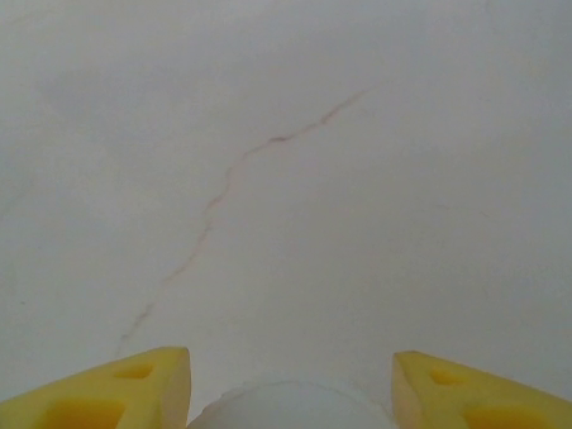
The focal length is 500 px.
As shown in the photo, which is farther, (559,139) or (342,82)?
(342,82)

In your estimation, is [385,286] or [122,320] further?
[122,320]

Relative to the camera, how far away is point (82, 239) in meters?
0.239

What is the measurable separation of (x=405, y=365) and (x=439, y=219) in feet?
0.364

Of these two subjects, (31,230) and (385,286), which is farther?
(31,230)

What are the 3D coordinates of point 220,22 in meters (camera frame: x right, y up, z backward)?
(-0.037, 0.110, -0.280)

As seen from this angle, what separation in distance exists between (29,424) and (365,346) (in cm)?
12.7

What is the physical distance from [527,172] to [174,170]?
0.155 m

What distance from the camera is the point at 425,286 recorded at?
0.178 m

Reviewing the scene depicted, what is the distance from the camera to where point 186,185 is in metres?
0.234

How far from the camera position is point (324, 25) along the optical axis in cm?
25.2

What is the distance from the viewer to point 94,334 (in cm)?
21.3

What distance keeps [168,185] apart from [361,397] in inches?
6.90

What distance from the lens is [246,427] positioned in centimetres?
8.0

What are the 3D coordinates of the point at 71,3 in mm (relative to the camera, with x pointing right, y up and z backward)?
(-151, 149, -342)

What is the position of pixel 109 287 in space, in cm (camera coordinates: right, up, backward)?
(-7.9, -3.3, -22.2)

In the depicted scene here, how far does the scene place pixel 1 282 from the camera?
9.62 inches

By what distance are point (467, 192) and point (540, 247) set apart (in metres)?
0.032

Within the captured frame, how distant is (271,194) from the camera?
0.217 m

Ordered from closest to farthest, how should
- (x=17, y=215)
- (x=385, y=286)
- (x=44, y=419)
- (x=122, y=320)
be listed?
(x=44, y=419), (x=385, y=286), (x=122, y=320), (x=17, y=215)

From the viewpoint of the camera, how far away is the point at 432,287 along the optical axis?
6.97 inches

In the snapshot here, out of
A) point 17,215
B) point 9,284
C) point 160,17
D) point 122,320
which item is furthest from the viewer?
point 160,17
